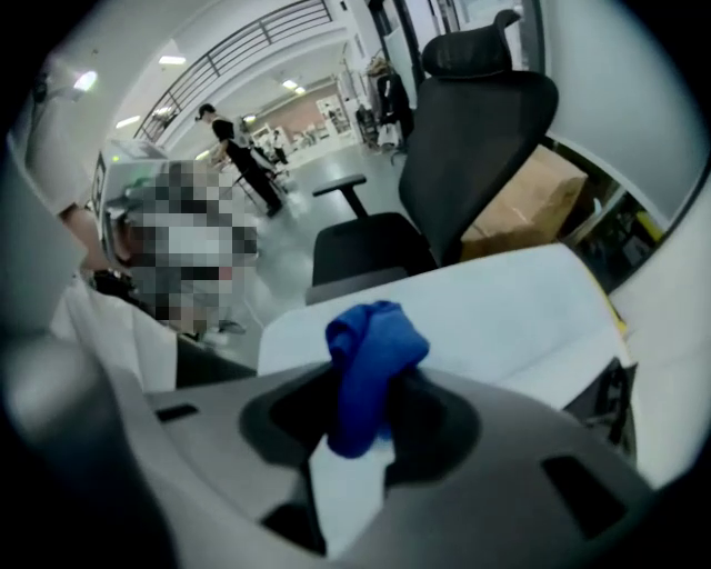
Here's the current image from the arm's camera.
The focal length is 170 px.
the cloth @ x=371, y=355 observed depth: 0.09 m
camera range to the point at x=280, y=280: 1.54 m
camera depth of the point at x=270, y=219: 2.31 m
the cloth @ x=371, y=355 to the point at x=309, y=373 straight line: 0.04 m
